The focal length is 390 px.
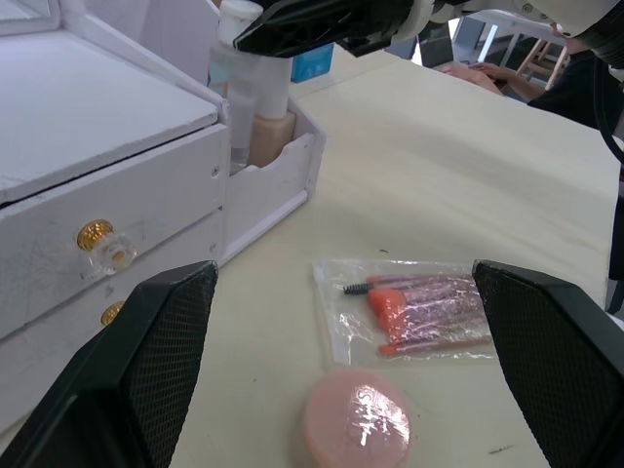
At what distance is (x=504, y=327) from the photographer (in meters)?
0.086

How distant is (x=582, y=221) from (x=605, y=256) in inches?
2.06

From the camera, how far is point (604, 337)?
0.203ft

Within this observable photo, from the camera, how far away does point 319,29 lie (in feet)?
0.709

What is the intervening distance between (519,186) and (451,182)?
0.268ft

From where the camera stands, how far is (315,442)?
0.612 ft

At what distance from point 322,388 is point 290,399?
0.059 feet

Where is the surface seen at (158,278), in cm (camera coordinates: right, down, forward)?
(-3.2, 1.0, 8.1)

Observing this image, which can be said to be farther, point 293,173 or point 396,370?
point 293,173

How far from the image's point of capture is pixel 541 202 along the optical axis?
0.404 meters

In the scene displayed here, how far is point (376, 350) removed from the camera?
235 mm

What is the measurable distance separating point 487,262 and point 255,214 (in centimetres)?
20.6

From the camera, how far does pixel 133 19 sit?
29.9 centimetres

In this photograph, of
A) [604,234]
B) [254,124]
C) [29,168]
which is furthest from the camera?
[604,234]

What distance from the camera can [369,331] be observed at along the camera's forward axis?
246 millimetres

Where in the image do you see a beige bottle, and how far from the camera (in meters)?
(269,136), 0.284 meters

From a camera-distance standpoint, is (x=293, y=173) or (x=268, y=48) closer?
(x=268, y=48)

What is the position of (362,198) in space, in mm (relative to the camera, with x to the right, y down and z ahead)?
(49, -30, 362)
